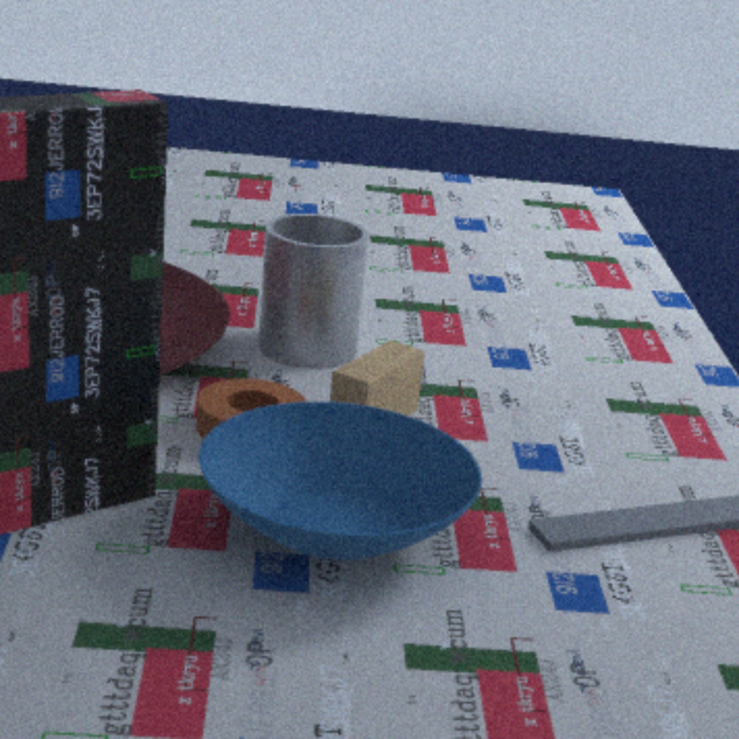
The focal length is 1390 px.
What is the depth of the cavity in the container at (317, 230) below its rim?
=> Approximately 8.4 centimetres.
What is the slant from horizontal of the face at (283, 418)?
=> Approximately 57 deg.
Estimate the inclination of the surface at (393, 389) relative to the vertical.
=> Approximately 0 deg.
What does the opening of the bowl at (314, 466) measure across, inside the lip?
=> Approximately 14.8 centimetres.
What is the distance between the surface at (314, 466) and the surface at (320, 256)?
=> Approximately 17.9 centimetres.
